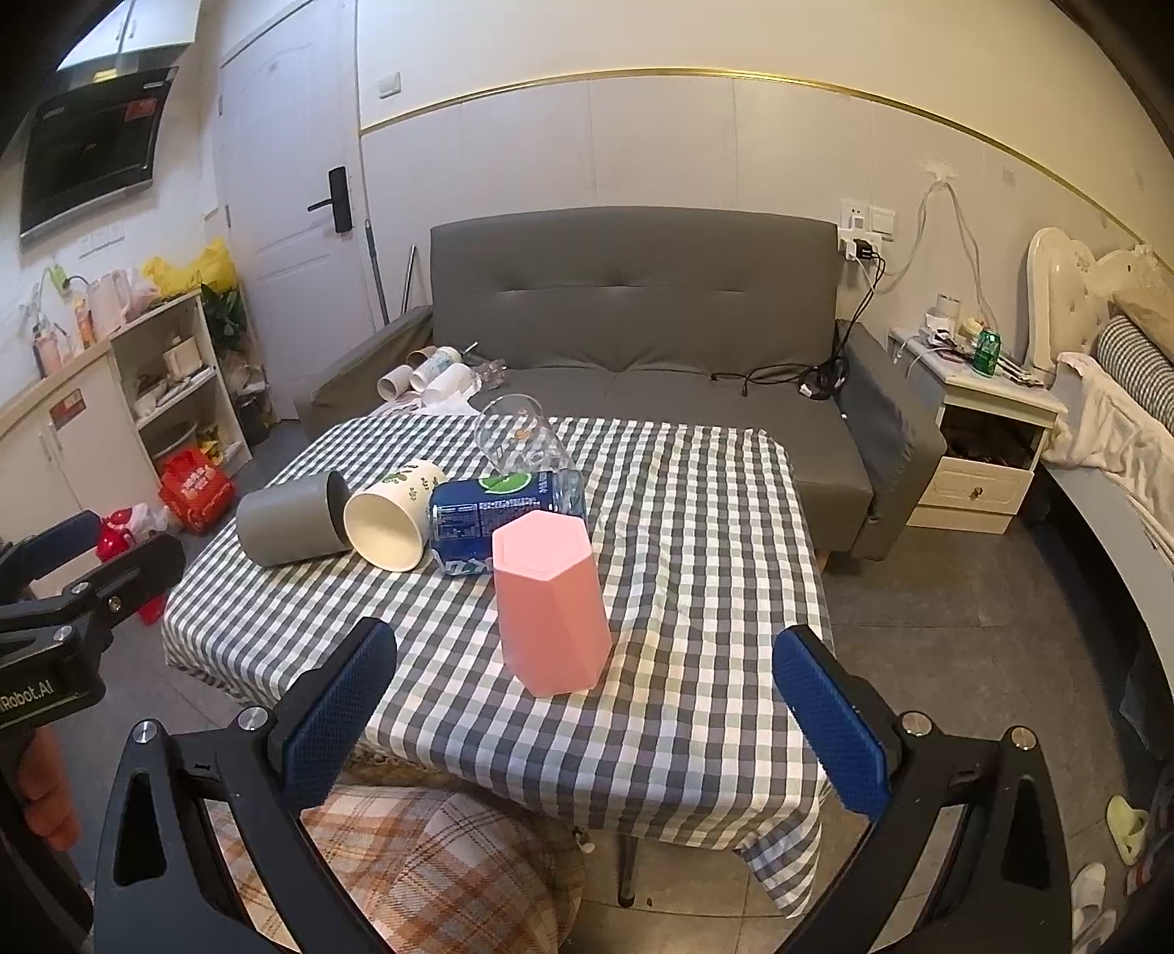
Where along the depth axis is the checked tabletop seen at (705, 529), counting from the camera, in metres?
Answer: 0.363 meters.
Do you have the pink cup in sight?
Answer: Yes.
